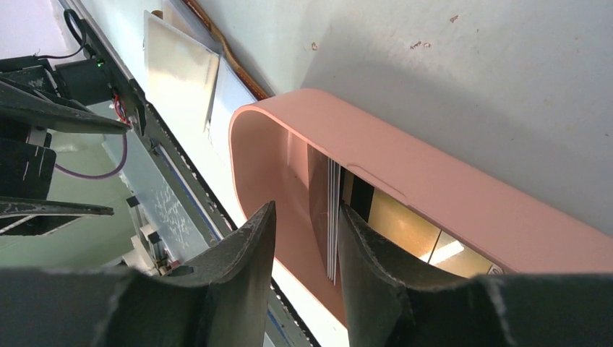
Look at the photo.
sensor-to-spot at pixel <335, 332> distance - 11.0 inches.
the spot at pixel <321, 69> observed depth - 6.3 inches.
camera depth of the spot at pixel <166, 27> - 8.3 inches.
